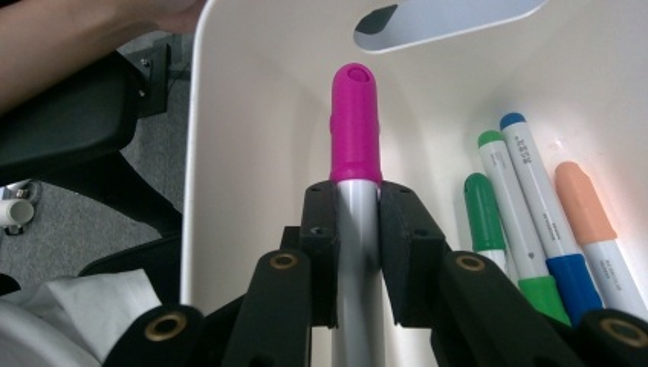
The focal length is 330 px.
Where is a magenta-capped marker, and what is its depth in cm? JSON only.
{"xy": [353, 113], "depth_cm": 12.3}
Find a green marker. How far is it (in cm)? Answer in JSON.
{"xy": [489, 245], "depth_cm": 17.9}
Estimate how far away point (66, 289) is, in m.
0.338
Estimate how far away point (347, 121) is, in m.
0.122
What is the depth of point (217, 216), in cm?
9.2
